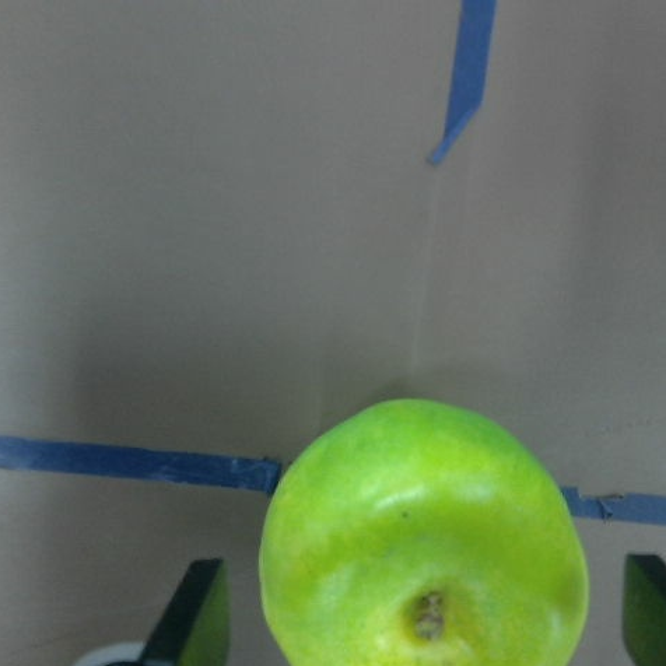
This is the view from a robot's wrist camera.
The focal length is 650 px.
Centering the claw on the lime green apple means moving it 1mm left and 13mm up.
